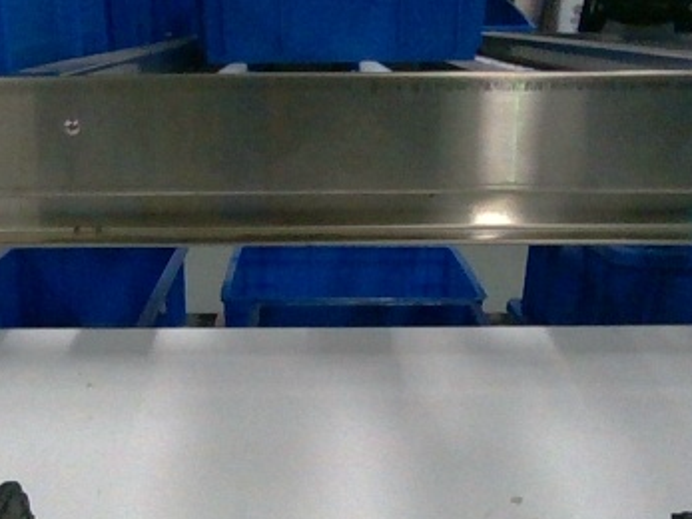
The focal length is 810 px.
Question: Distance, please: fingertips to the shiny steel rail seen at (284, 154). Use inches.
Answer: Around 15.2 inches, I'd say.

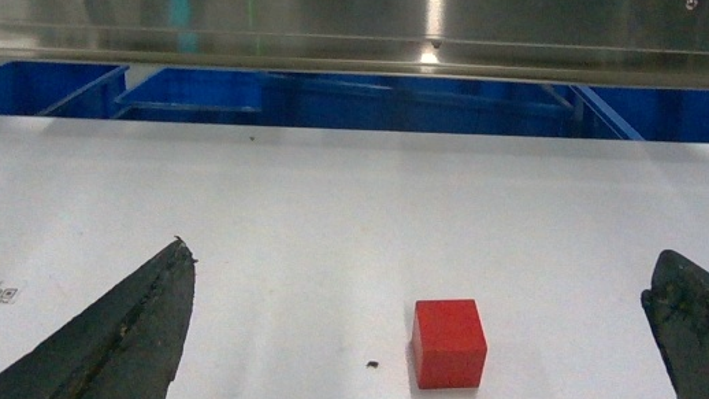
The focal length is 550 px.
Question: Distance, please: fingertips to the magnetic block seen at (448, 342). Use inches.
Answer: Around 8.5 inches, I'd say.

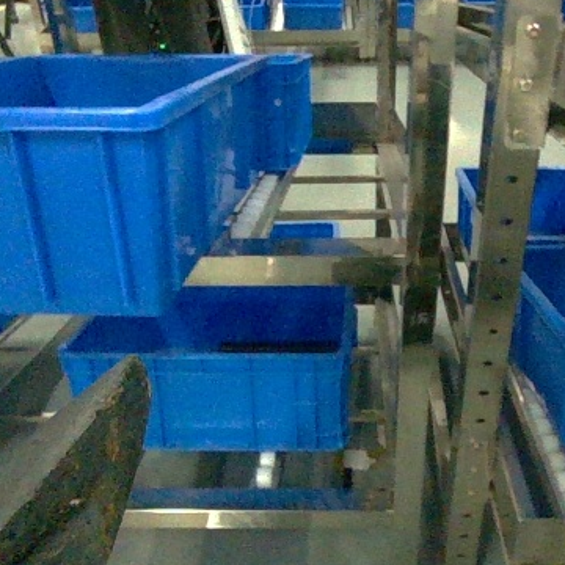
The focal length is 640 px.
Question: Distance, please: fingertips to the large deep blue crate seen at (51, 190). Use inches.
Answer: Around 17.6 inches, I'd say.

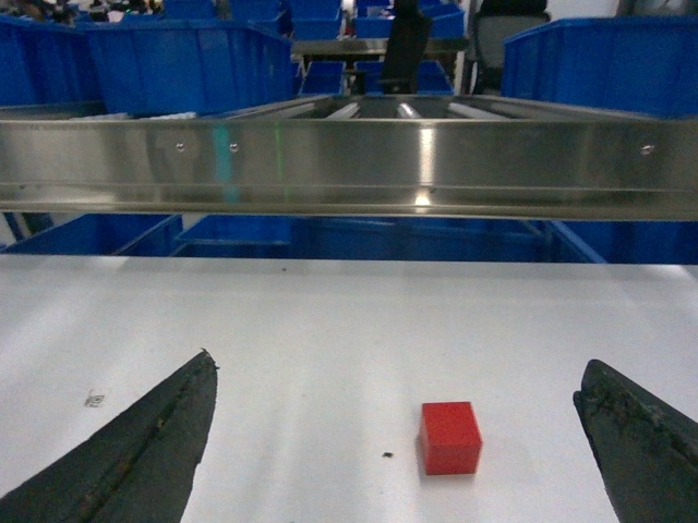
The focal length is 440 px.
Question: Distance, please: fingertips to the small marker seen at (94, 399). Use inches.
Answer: Around 14.2 inches, I'd say.

